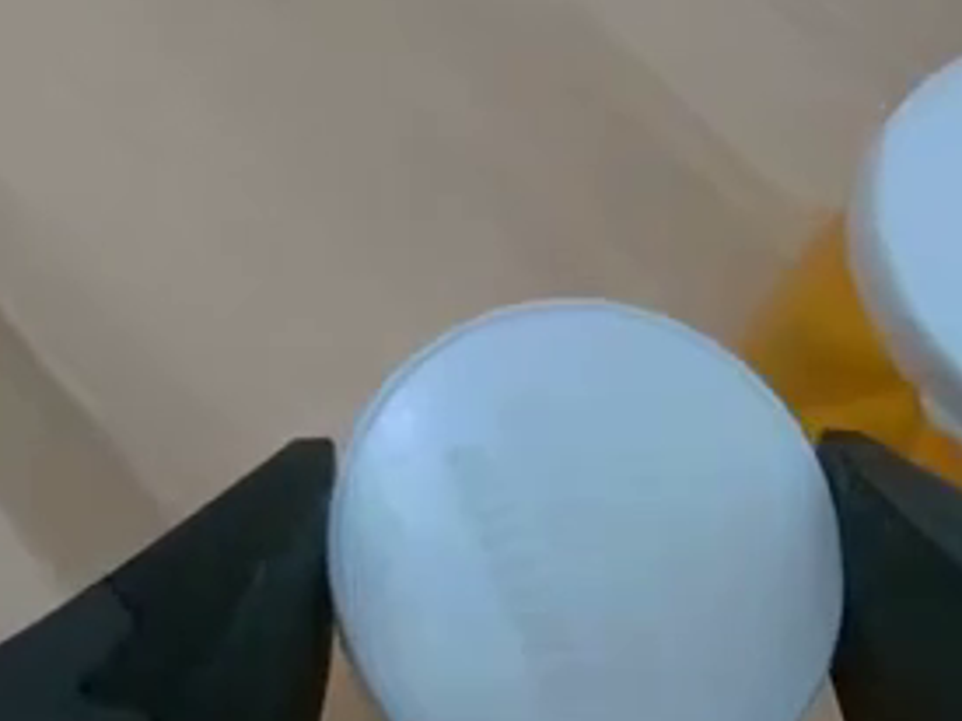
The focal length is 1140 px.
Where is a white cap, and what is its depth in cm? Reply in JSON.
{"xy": [582, 519], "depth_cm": 9.7}
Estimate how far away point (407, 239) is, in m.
0.178
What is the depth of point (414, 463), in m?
0.099
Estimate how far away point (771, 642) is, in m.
0.094
